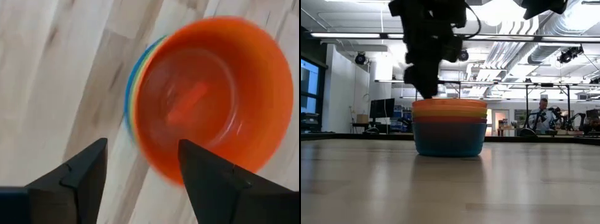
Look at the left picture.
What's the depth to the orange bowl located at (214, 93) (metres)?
0.181 meters
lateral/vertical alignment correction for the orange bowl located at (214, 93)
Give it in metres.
Right by 0.067 meters and up by 0.011 meters
